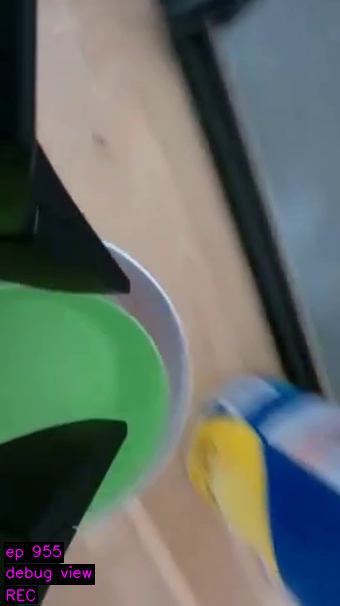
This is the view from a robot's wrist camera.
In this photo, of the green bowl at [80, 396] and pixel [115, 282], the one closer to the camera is pixel [115, 282].
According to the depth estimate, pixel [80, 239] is 7 cm from the camera.
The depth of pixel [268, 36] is 27 cm.
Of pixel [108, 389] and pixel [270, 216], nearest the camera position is pixel [108, 389].
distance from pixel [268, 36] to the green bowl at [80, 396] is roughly 26 cm
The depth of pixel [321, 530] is 18 cm.
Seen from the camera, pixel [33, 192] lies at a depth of 6 cm.
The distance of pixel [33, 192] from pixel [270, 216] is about 24 cm.
